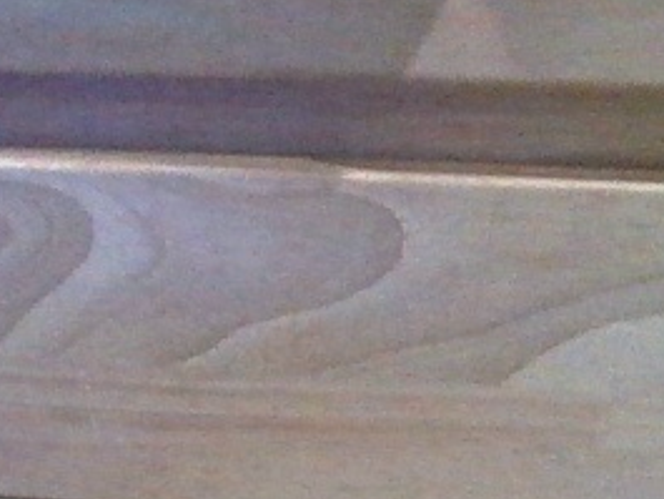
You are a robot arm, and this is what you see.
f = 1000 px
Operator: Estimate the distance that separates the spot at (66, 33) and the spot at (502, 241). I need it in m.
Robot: Roughly 0.147m in a straight line.
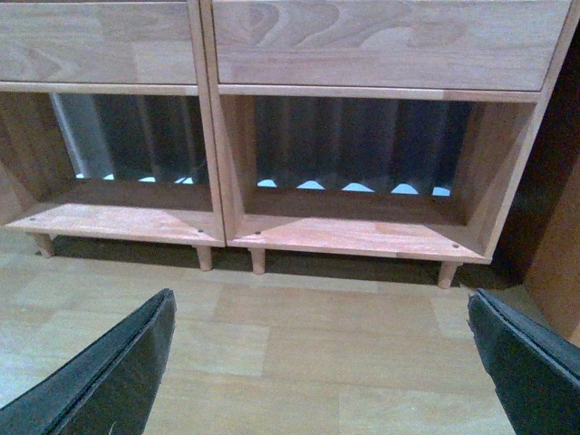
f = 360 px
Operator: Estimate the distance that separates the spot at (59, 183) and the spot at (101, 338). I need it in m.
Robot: Roughly 1.187m in a straight line.
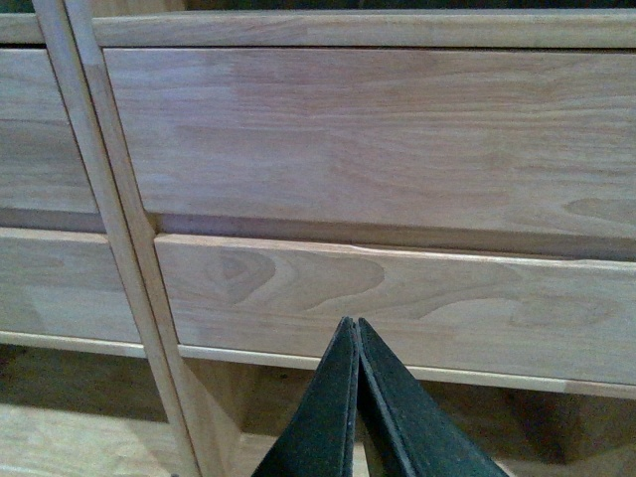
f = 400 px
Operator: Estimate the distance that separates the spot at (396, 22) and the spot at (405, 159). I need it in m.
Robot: Roughly 0.095m in a straight line.
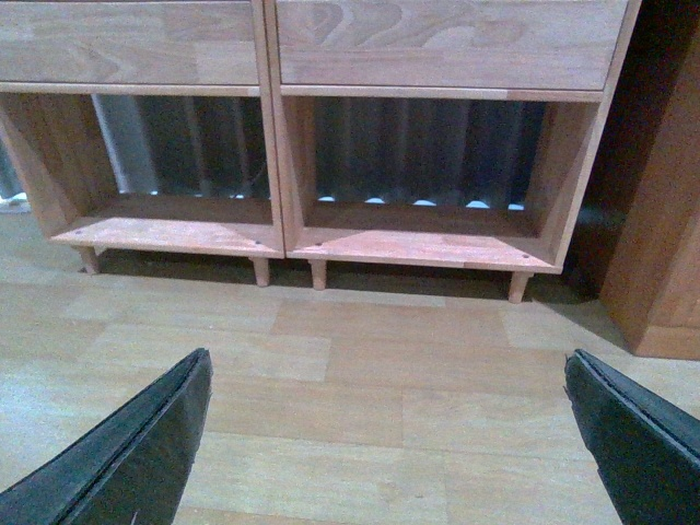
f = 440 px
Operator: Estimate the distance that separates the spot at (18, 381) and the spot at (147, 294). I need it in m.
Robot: Roughly 0.306m in a straight line.
